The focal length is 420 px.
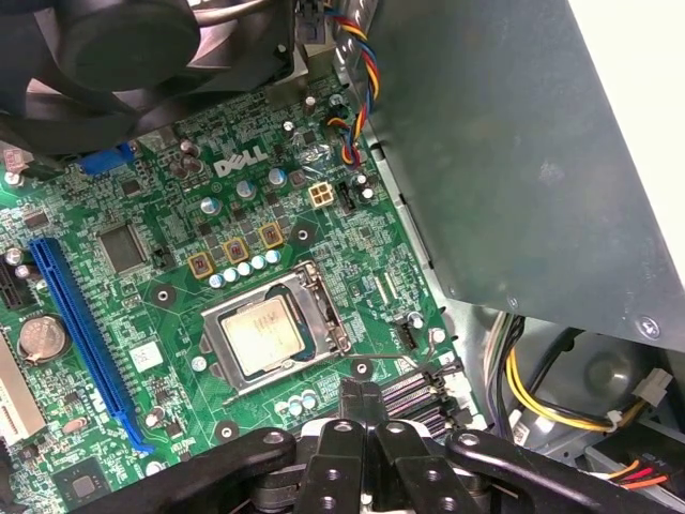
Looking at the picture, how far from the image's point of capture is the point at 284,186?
0.702ft

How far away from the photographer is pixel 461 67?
12.5cm

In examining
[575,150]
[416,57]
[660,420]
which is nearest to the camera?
[575,150]

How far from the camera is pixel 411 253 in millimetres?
222

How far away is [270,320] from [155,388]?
6.6 centimetres

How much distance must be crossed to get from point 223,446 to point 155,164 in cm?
15.4

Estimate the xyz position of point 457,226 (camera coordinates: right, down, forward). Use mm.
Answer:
(49, -15, 180)

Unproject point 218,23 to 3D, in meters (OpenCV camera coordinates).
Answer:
(-0.038, -0.074, 0.129)

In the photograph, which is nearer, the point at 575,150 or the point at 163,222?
the point at 575,150

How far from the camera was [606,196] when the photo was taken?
9.3 centimetres

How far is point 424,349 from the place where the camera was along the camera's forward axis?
223 mm

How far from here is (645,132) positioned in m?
0.082

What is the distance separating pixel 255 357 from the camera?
8.17 inches

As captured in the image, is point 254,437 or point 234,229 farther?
point 234,229

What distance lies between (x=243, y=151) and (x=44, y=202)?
0.098 meters

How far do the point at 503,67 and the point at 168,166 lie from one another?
6.30 inches

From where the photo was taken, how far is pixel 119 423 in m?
0.204

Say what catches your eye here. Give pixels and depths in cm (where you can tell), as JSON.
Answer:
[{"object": "green motherboard", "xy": [162, 214], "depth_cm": 20.7}, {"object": "grey power supply", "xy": [503, 140], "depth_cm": 12.1}, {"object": "cpu", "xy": [262, 335], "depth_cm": 20.8}, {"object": "thin wire lever", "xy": [398, 354]}, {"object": "black fan", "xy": [140, 55], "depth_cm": 11.4}]
